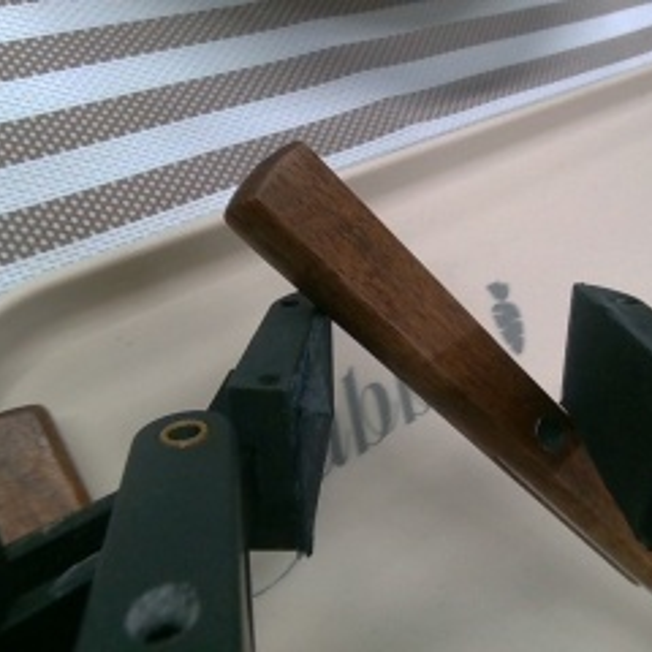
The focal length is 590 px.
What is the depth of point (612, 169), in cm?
19.5
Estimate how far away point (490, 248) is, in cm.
16.2
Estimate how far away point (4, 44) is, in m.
0.14
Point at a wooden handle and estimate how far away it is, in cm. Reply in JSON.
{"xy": [300, 218], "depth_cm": 8.0}
